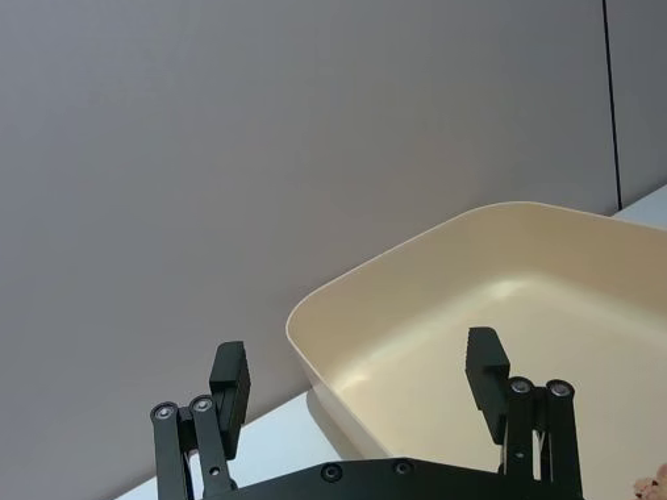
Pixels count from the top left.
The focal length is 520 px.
The real-world distance between the spot at (125, 78) and the spot at (537, 71) is approximately 34.6 centimetres.
The estimated distance from the spot at (178, 333) to the spot at (295, 196) is 12.9 centimetres.
The camera is separated from the spot at (295, 196) by 37.9 centimetres.
The spot at (167, 136) has a depth from the camera of 32.2 centimetres.
